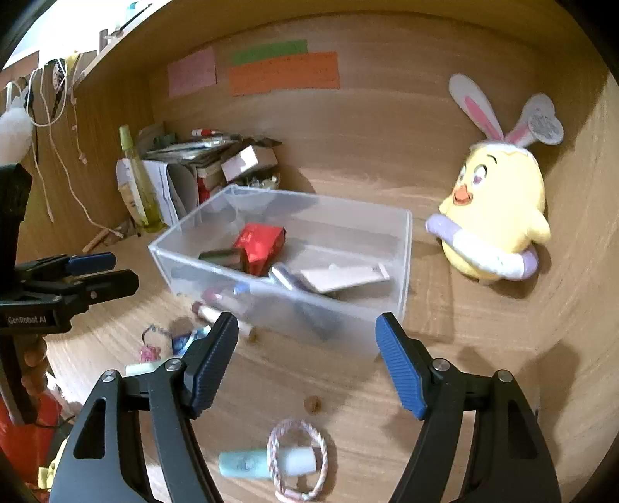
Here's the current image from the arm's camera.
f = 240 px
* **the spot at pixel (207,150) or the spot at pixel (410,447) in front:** spot at pixel (410,447)
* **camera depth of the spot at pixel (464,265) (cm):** 24
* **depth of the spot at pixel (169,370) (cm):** 7
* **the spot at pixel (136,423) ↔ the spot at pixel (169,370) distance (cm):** 3
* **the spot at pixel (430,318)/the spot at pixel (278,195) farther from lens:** spot at pixel (278,195)
